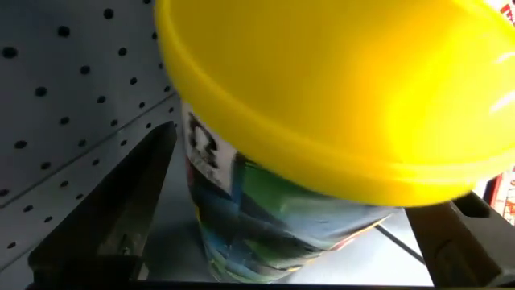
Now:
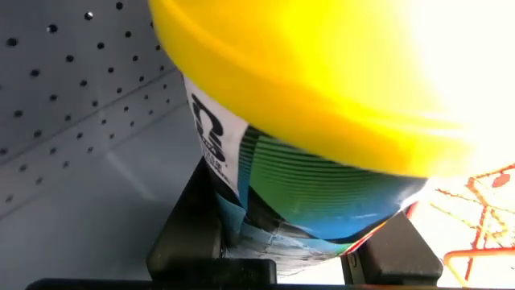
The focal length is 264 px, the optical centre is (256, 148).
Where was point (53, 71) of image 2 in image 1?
[65, 87]
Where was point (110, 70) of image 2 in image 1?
[132, 81]
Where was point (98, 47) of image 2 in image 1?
[119, 54]
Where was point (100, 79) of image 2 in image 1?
[121, 92]
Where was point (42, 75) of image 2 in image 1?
[51, 93]
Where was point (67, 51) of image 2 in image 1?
[82, 61]
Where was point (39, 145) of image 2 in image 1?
[49, 178]
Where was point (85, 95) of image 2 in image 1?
[104, 113]
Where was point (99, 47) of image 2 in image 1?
[120, 53]
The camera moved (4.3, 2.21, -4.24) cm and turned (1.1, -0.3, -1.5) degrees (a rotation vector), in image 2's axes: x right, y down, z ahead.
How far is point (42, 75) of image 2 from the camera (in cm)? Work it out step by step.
In image 1: (51, 93)
Lens distortion: small
Corrected for the turn = (51, 93) rotated by (-1.1, 0.3, 1.5) degrees = (55, 93)
Shift in y = 93 − 75 = 18 px
Pixels from centre = 93 − 148 = -55 px
Depth = (focal length × move down − pixels from centre × move ahead) ÷ shift = (264 × 2.21 − (-55) × (-4.24)) ÷ 18 = (583.44 − 233.2) ÷ 18 = 350.24 ÷ 18 = 19.5 cm
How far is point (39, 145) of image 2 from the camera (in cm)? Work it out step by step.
In image 1: (49, 178)
Lens distortion: small
Corrected for the turn = (49, 178) rotated by (-1.1, 0.3, 1.5) degrees = (50, 178)
Shift in y = 178 − 145 = 33 px
Pixels from centre = 178 − 148 = 30 px
Depth = (focal length × move down − pixels from centre × move ahead) ÷ shift = (264 × 2.21 − 30 × (-4.24)) ÷ 33 = (583.44 − (-127.2)) ÷ 33 = 710.64 ÷ 33 = 21.5 cm
